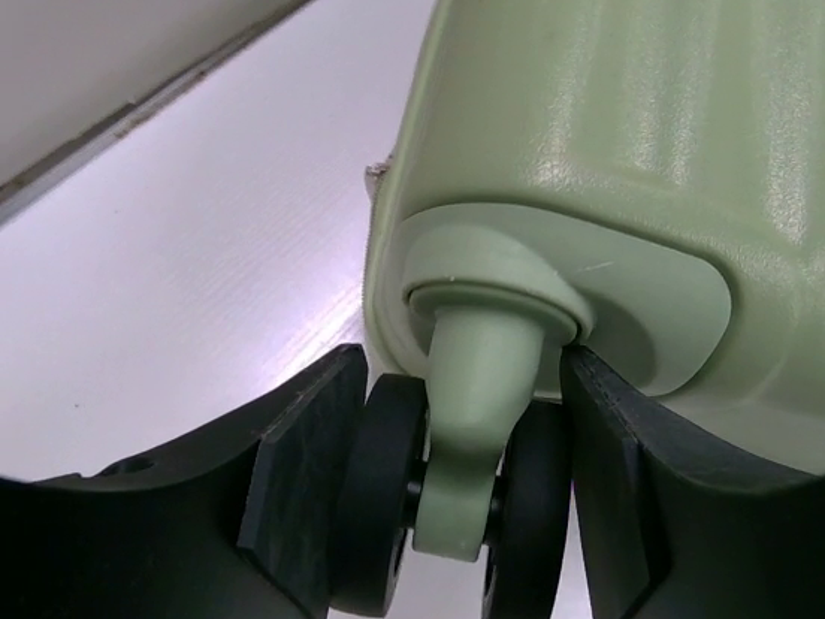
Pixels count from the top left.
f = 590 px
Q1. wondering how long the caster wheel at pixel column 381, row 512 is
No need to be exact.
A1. ~5 centimeters.

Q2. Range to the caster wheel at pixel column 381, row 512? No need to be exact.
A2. ~11 centimeters.

